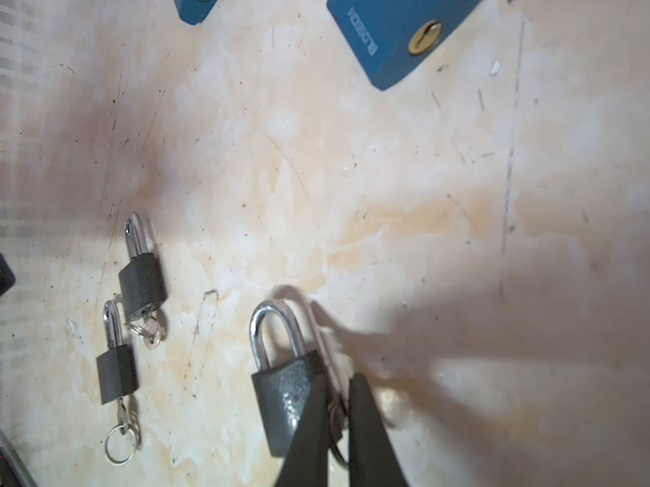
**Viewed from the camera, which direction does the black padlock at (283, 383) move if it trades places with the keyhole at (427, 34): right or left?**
right

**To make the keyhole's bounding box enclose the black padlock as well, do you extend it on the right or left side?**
left

